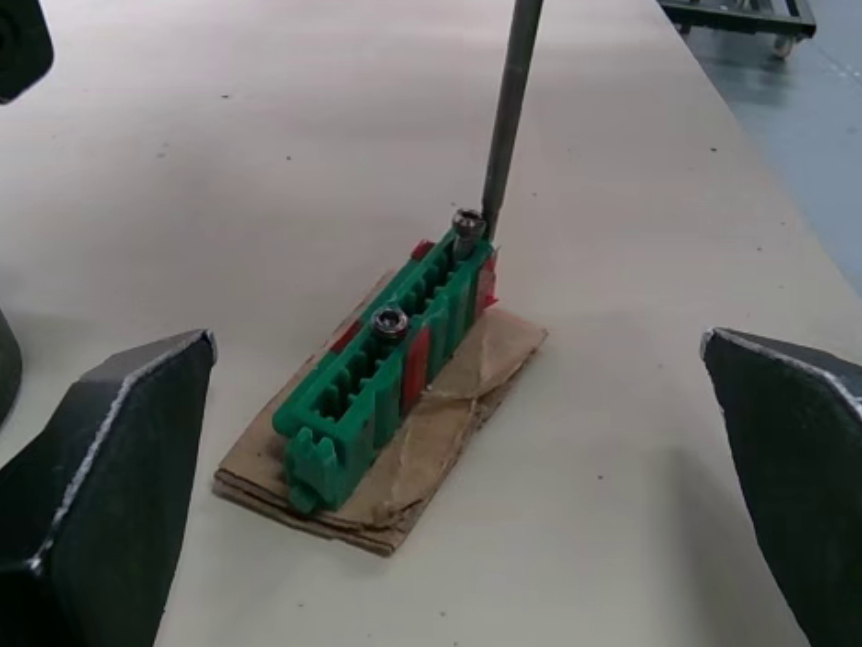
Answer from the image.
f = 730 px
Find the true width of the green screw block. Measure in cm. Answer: 1.4 cm.
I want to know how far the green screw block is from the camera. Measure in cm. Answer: 9.7 cm.
